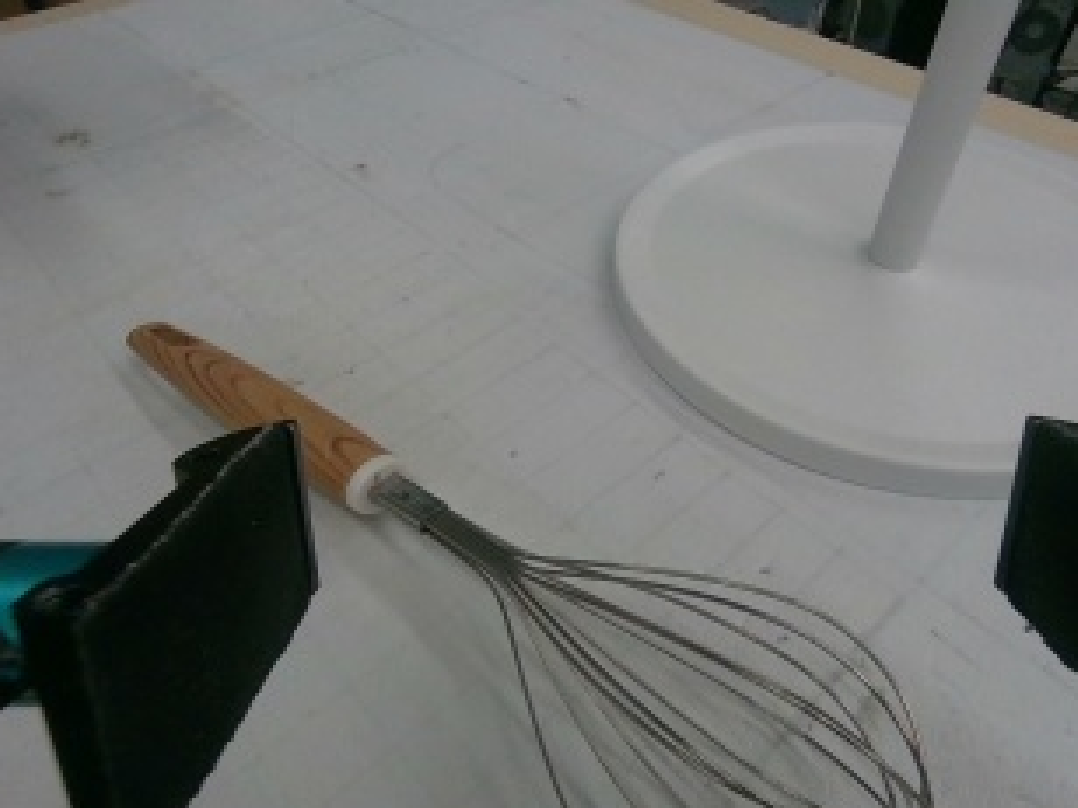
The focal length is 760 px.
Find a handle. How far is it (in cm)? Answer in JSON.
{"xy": [236, 393], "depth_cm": 22.3}
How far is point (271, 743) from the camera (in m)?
0.173
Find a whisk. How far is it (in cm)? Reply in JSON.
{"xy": [729, 708], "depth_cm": 17.7}
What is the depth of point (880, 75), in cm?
41.7
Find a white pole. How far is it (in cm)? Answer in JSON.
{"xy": [925, 183], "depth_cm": 25.3}
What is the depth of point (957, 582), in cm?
19.9
